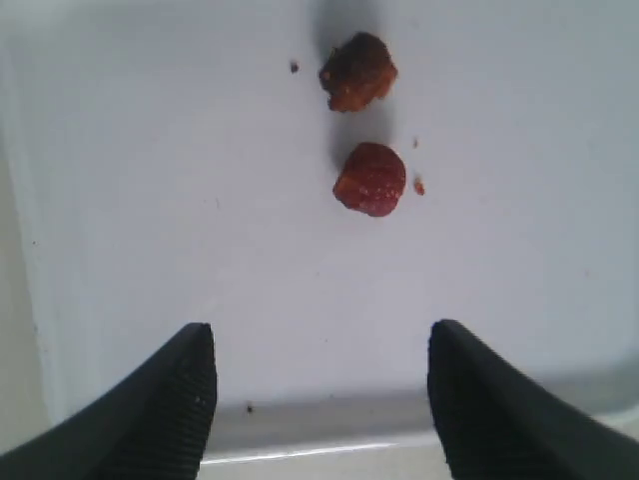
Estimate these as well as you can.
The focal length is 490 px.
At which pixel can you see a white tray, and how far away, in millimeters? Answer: (150, 199), 191 millimetres
